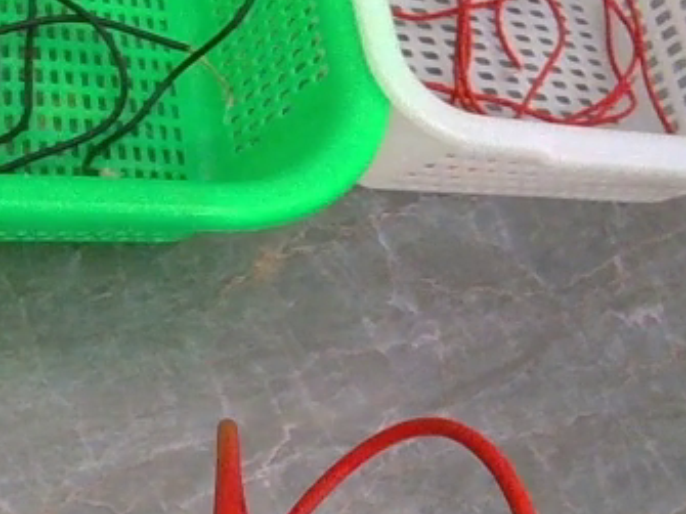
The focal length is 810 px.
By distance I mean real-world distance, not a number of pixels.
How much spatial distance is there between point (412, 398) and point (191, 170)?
13.8 centimetres

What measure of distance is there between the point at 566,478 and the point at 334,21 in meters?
0.22

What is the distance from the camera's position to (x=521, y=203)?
0.43 meters

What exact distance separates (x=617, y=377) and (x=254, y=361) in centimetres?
18.7

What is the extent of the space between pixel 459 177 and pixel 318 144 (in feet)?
0.36

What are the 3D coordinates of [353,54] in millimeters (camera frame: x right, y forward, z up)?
(3, 287, 70)

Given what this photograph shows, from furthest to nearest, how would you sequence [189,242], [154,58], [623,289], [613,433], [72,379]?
[623,289] → [613,433] → [154,58] → [189,242] → [72,379]

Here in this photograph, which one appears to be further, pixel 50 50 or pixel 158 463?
pixel 50 50

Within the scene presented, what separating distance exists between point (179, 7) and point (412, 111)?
0.16 meters

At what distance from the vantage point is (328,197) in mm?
261

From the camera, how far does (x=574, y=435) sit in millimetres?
384

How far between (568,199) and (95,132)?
0.821 feet

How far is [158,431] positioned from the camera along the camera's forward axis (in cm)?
30.1

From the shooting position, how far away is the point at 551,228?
431mm

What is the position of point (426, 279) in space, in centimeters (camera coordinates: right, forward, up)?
(3.8, 38.5, -1.1)

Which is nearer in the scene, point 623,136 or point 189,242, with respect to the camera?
point 623,136

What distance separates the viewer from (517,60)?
45.1cm

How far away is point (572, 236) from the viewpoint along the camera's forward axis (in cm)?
43.5

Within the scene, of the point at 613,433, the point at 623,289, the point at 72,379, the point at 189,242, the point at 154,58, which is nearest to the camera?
the point at 72,379

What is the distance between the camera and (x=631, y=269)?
1.456 feet

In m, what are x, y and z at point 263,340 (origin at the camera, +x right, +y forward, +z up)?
(-0.034, 0.336, -0.035)

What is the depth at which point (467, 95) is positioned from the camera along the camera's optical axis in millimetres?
422
